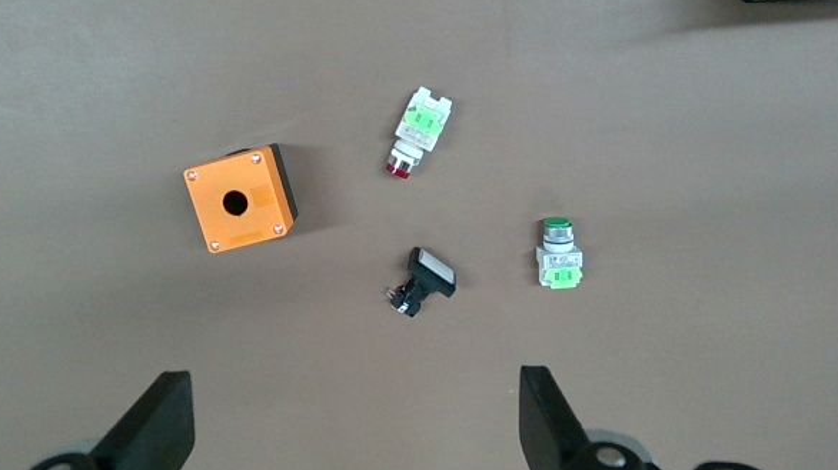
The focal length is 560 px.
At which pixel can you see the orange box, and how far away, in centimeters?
(236, 200), 48.2 centimetres

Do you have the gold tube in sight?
No

